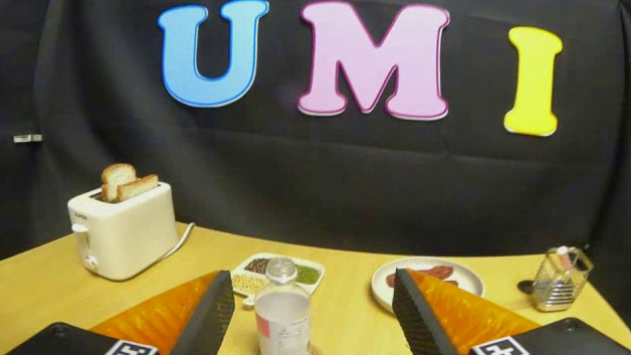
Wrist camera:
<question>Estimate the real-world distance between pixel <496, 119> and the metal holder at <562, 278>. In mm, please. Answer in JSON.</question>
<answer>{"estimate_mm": 445}</answer>
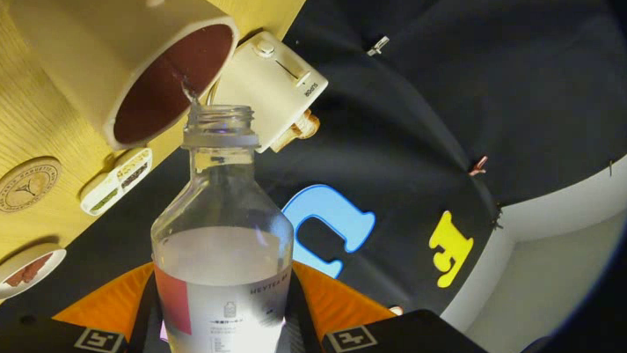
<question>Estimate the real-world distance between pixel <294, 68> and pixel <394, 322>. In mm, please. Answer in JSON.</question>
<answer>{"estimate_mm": 473}</answer>
